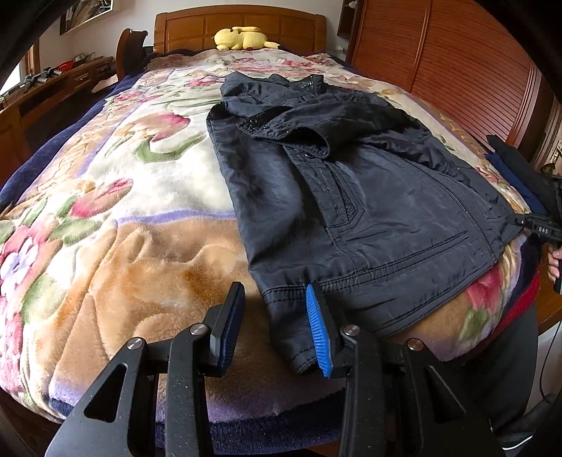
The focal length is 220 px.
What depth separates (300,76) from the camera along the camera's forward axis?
69.3 cm

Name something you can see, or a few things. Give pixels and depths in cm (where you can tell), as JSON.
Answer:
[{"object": "floral blanket", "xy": [105, 246], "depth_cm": 13.1}, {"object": "wooden headboard", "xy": [239, 23]}, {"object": "wooden dresser", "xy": [46, 94]}, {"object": "dark navy jacket", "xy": [351, 196], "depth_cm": 19.0}]

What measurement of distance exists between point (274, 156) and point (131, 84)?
94.8 centimetres

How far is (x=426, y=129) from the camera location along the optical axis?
39.1 cm

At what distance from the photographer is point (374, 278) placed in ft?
0.434

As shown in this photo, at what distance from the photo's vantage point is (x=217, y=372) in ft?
0.208

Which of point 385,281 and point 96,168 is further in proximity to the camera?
point 96,168

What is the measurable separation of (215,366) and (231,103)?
373mm

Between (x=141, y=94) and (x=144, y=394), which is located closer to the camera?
(x=144, y=394)

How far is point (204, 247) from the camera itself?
0.488ft

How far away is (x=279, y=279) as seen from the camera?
0.122 meters

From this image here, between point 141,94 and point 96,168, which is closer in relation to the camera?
point 96,168

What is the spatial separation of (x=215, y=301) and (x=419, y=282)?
0.139 metres

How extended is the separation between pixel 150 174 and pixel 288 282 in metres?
0.206

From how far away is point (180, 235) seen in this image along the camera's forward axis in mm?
154

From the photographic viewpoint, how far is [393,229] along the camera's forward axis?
16.4cm

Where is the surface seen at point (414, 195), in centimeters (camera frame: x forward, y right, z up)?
(19.6, 14.8, 4.4)

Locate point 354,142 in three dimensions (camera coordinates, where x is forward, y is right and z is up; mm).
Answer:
(269, 111, 131)
